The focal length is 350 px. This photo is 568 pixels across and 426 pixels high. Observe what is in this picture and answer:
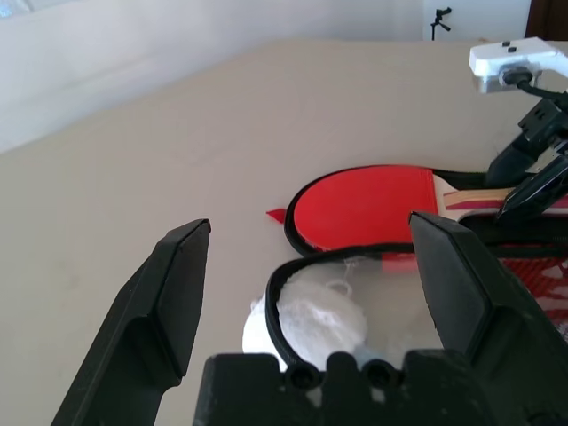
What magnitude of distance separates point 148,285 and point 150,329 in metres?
0.011

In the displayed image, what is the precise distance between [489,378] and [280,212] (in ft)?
1.063

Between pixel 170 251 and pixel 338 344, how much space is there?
132 mm

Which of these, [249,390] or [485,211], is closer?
[249,390]

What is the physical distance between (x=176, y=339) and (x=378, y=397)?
0.170 feet

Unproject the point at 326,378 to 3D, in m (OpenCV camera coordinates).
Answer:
(0.007, 0.028, 0.059)

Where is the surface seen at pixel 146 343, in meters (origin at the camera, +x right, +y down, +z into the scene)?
(-0.031, 0.029, 0.078)

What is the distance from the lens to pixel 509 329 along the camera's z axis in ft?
0.244

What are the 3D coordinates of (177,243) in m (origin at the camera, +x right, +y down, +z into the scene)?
(-0.030, 0.008, 0.099)

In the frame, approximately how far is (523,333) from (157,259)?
86 millimetres

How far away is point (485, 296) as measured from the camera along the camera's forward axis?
0.255 feet

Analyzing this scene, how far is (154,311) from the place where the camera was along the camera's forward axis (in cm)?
7.7

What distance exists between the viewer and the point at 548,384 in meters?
0.065

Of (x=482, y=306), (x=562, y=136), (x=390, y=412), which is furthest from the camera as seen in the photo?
(x=562, y=136)

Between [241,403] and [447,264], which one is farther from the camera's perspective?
[447,264]

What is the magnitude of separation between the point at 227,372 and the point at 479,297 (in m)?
0.058

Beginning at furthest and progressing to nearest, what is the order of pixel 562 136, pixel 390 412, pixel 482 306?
pixel 562 136 > pixel 482 306 > pixel 390 412

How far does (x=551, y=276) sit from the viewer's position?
26.6 cm

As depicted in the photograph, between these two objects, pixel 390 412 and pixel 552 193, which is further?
pixel 552 193

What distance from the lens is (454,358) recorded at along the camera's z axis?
61 mm

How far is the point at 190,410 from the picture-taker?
0.231 m

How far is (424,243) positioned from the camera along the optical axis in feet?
0.366

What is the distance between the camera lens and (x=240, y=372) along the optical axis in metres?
0.061
